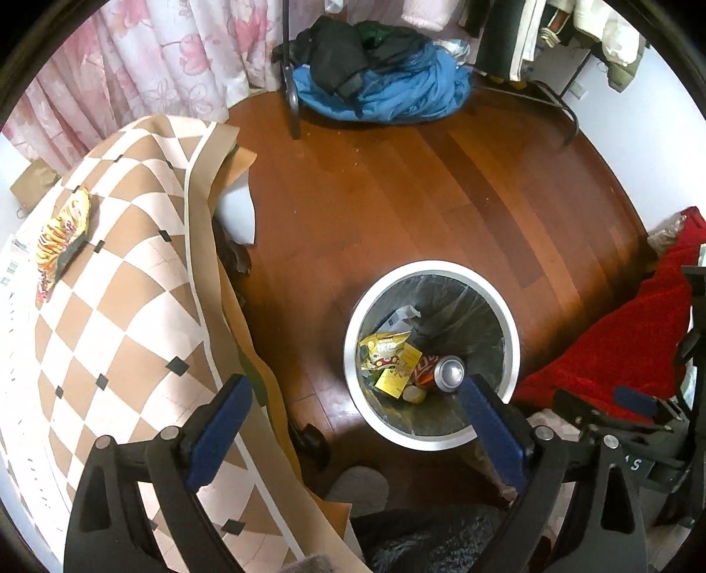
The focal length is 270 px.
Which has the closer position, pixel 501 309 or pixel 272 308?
pixel 501 309

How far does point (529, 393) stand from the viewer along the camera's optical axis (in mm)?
439

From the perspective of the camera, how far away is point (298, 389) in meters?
0.56

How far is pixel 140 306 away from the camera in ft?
0.49

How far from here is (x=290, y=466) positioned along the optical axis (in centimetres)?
20.1

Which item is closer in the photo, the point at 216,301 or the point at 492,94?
the point at 216,301

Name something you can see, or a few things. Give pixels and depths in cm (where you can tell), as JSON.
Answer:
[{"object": "yellow snack bag", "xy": [382, 349], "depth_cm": 42.8}, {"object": "brown-and-cream checkered cloth", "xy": [110, 309]}, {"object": "round white-rimmed trash bin", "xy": [507, 309], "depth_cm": 34.2}, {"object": "drink can", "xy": [445, 372], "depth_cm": 41.8}, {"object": "orange snack bag", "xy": [62, 234]}]

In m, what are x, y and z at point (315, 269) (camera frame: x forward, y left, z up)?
(0.627, 0.092, 0.071)

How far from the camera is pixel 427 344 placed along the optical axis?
0.55 m

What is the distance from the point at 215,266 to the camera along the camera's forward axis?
0.26m

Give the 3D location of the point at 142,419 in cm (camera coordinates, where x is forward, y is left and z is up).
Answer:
(12.9, 14.6, -8.3)

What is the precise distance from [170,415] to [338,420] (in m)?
0.46

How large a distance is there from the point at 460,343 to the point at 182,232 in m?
0.45

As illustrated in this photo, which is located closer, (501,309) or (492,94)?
(501,309)

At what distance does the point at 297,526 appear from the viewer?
15.2 cm

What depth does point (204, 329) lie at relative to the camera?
0.656 feet

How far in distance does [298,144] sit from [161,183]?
640mm

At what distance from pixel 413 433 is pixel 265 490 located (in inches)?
8.36
